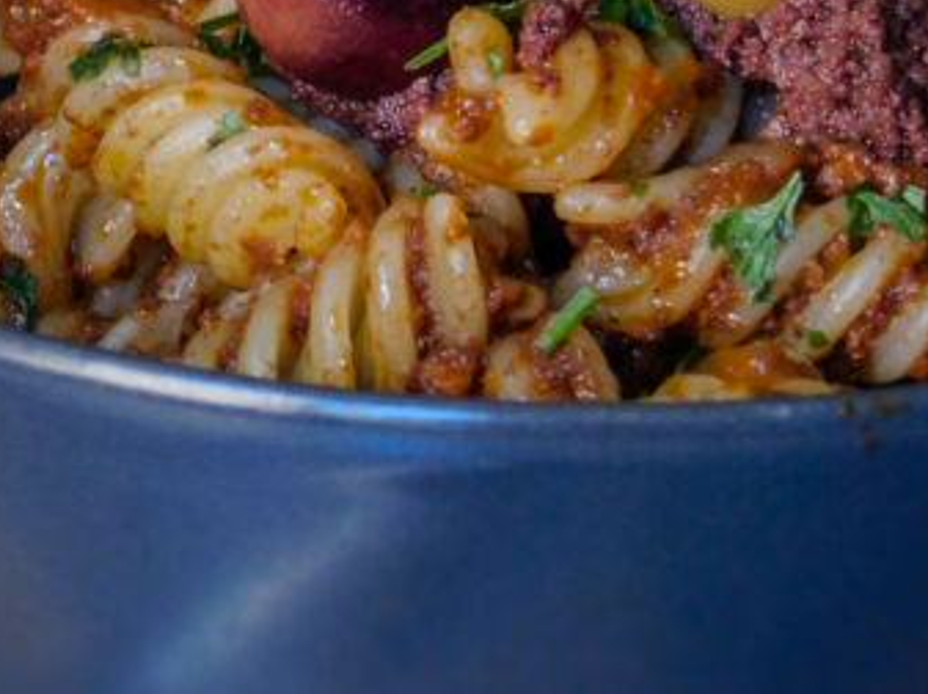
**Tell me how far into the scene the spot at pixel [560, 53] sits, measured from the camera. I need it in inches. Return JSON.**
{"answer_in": 12.3}

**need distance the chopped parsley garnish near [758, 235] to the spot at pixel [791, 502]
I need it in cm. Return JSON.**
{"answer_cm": 4.6}

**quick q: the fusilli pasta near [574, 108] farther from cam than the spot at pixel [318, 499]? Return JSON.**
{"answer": true}

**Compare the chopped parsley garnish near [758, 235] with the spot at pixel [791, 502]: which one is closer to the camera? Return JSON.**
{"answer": "spot at pixel [791, 502]"}

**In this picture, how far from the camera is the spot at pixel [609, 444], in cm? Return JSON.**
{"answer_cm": 26.0}

